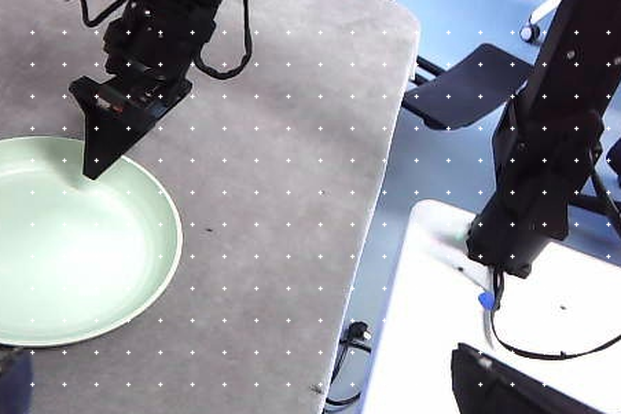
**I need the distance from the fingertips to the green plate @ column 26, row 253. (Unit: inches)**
14.9

